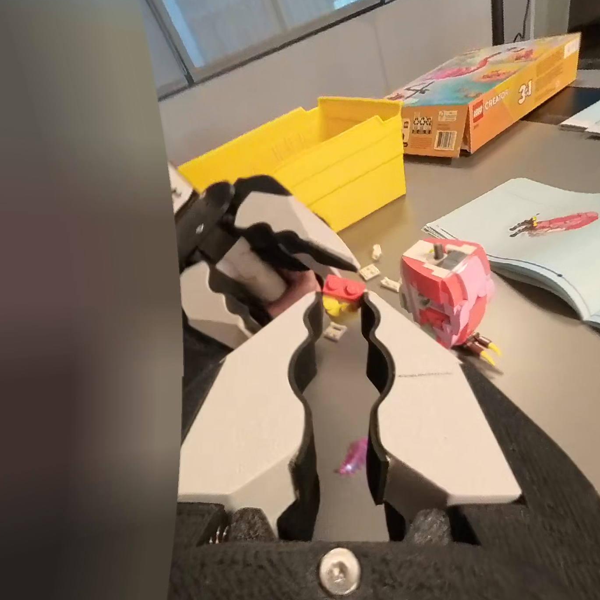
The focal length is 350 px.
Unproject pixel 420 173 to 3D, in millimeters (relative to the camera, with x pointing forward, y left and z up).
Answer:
(477, -167, 170)

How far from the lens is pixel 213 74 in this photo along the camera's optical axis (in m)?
2.647

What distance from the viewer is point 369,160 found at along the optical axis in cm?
40.1

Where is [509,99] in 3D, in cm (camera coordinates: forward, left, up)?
(45.6, -28.0, 26.4)

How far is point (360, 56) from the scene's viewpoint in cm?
281.9

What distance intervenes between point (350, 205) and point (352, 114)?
14.9 centimetres

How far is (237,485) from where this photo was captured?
0.213ft

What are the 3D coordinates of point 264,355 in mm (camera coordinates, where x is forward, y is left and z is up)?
(100, 9, -16)

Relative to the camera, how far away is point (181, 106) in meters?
2.672

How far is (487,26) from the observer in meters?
2.934

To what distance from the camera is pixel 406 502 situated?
66 mm

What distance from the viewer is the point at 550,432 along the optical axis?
17.4 centimetres

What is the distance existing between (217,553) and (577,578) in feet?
0.176

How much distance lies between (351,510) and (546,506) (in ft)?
0.515

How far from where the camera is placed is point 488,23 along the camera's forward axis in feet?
9.591
